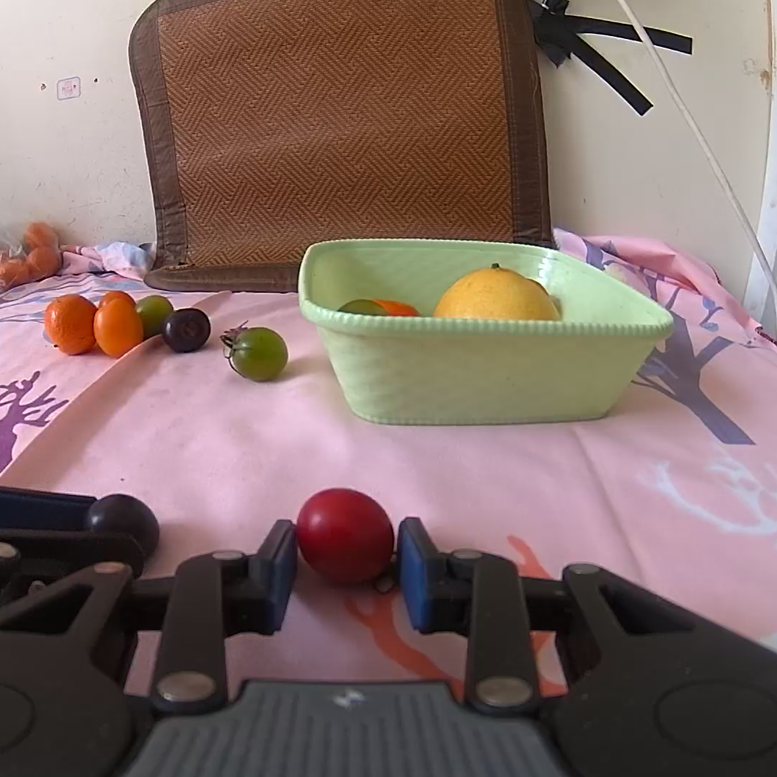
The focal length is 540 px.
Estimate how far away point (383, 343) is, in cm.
20.5
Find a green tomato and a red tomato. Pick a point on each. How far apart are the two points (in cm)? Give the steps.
Green tomato: pixel (258, 354), depth ≈ 26.9 cm
Red tomato: pixel (342, 527), depth ≈ 13.9 cm
Difference in the image plane ≈ 7.1 cm
Depth difference = 26.9 − 13.9 = 13.0 cm
Distance = √(difference in the image plane² + depth difference²) = √(7.1² + 13.0²) = 14.8 cm
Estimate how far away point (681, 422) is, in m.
0.236
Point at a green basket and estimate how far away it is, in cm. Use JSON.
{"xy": [402, 370], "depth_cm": 21.4}
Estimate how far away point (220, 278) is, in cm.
45.8
